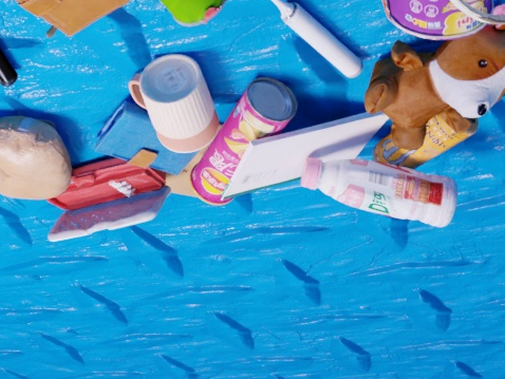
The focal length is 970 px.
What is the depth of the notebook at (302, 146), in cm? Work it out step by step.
Edges: (223, 195), (386, 117)
True span across the line of sight ≈ 24.1 cm
Apparent span = sqrt((386 - 223)^2 + (195 - 117)^2) = 181 px
Depth = focal length * true span / apparent span = 970 * 24.1 / 181 = 129.2 cm
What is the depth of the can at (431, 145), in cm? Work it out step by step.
Edges: (377, 161), (477, 120)
True span across the line of sight ≈ 14.2 cm
Apparent span = sqrt((477 - 377)^2 + (161 - 120)^2) = 108 px
Depth = focal length * true span / apparent span = 970 * 14.2 / 108 = 127.5 cm
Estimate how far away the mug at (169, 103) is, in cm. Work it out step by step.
Edges: (152, 61), (206, 145)
True span across the line of sight ≈ 12.7 cm
Apparent span = sqrt((206 - 152)^2 + (145 - 61)^2) = 100 px
Depth = focal length * true span / apparent span = 970 * 12.7 / 100 = 123.2 cm
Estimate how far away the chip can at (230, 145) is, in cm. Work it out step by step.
Edges: (283, 83), (203, 201)
True span across the line of sight ≈ 18.9 cm
Apparent span = sqrt((283 - 203)^2 + (201 - 83)^2) = 143 px
Depth = focal length * true span / apparent span = 970 * 18.9 / 143 = 128.2 cm
